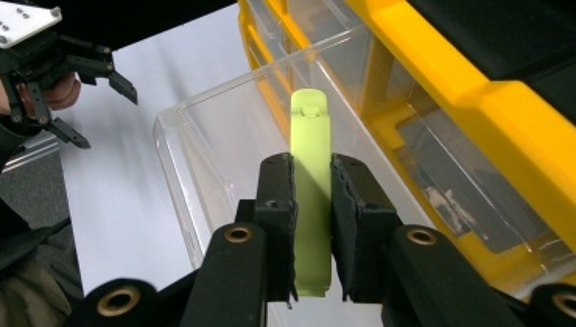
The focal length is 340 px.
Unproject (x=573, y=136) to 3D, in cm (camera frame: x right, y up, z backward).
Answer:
(8.0, 0.8, -9.7)

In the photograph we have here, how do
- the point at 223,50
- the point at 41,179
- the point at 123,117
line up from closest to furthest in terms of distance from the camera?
1. the point at 123,117
2. the point at 223,50
3. the point at 41,179

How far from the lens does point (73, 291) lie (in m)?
0.51

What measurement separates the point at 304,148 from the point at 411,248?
0.131 ft

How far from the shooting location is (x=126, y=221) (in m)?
0.44

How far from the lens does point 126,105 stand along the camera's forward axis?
53.2 cm

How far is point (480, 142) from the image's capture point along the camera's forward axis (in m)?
0.11

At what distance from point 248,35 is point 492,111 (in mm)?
378

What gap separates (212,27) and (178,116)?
521mm

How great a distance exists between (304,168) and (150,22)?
2.915ft

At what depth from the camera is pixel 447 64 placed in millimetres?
124

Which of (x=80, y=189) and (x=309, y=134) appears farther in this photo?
(x=80, y=189)

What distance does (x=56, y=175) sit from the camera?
1.23 m

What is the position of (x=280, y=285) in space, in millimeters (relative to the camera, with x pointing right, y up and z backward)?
(-2, -27, -74)

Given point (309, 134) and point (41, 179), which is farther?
point (41, 179)

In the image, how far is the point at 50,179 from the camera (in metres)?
1.22

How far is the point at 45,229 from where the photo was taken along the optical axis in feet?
1.88

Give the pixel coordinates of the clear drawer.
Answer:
(204, 147)
